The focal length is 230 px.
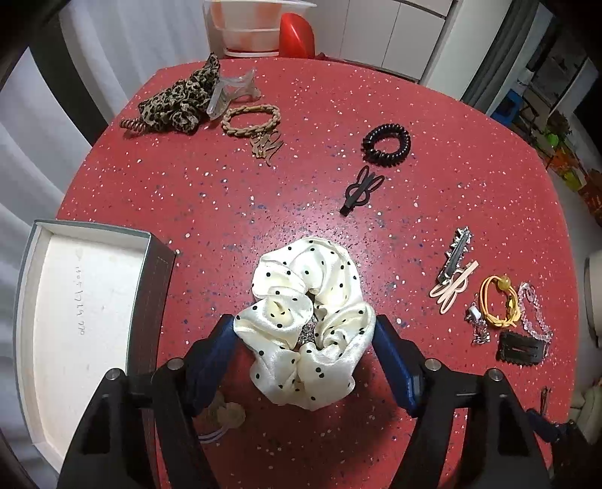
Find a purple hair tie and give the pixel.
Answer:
(222, 418)

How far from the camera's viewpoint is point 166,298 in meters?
0.14

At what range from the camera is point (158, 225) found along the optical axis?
0.16m

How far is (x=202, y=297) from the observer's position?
0.14 m

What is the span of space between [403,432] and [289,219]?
17.8 centimetres

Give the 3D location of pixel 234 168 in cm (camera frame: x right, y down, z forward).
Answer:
(-5.7, -7.4, 17.9)

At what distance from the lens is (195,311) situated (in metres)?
0.14

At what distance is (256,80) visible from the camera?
0.23 meters

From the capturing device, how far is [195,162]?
18.0 cm

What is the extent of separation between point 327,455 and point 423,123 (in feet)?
1.11

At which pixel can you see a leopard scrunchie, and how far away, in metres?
(177, 100), 0.173 metres

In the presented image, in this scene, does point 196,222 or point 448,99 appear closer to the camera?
point 196,222

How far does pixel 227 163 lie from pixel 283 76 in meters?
0.17

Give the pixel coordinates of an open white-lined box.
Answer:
(79,320)

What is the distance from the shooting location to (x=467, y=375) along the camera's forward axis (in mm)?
64

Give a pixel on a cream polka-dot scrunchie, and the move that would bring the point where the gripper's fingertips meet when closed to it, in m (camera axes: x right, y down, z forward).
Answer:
(307, 331), offset (0.002, 0.003, -0.016)

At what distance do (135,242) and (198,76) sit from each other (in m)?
0.19

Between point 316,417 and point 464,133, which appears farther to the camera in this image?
point 464,133

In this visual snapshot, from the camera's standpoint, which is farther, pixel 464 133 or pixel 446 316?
pixel 464 133

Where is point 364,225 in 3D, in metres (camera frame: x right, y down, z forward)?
(0.046, -0.024, 0.168)

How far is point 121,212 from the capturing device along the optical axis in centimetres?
16.2
